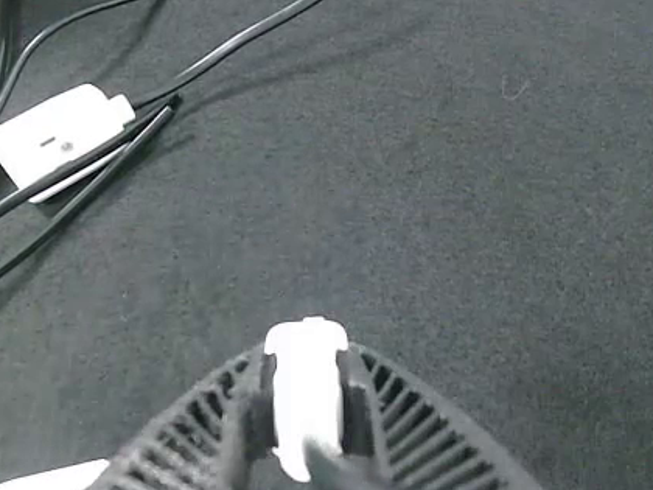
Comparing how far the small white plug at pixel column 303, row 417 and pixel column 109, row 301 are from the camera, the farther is pixel column 109, row 301.
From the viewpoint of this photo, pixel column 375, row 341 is 9 inches away.
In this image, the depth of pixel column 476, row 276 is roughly 9 inches.
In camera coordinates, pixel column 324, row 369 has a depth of 5 inches.
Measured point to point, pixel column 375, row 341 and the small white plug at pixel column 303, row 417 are 4 inches apart.
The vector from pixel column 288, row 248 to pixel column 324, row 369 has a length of 5 inches.
